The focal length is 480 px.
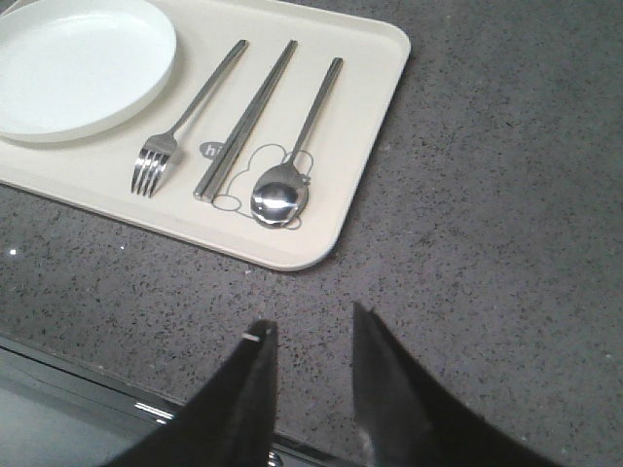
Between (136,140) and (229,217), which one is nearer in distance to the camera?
(229,217)

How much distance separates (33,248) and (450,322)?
0.278 meters

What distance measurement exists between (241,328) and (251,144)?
5.99 inches

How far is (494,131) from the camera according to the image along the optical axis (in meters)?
0.378

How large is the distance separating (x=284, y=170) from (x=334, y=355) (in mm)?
136

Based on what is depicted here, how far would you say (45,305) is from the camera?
30.5 cm

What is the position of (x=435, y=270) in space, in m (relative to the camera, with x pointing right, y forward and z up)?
(0.082, 0.311, -0.032)

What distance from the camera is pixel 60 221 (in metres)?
0.340

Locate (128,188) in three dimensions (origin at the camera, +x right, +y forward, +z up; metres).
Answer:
(-0.133, 0.354, 0.025)

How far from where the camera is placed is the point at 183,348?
28.7cm

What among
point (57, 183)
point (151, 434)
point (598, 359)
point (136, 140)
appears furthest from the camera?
point (136, 140)

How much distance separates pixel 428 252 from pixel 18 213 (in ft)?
0.944

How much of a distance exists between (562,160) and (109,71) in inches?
14.84

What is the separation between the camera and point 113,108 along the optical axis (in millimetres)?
393

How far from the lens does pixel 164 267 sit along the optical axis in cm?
31.8

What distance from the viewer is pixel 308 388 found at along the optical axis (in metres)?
0.272

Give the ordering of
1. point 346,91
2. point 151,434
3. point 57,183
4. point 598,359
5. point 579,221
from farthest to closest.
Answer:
point 346,91 → point 57,183 → point 579,221 → point 598,359 → point 151,434

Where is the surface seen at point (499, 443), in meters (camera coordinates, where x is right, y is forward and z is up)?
(0.026, 0.065, -0.029)

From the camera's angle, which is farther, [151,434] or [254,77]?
[254,77]

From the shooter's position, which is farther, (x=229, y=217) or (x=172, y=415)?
(x=229, y=217)

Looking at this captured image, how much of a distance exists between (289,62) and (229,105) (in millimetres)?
73

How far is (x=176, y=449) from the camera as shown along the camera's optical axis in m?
0.065

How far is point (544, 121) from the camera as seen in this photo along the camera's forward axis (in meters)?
0.383
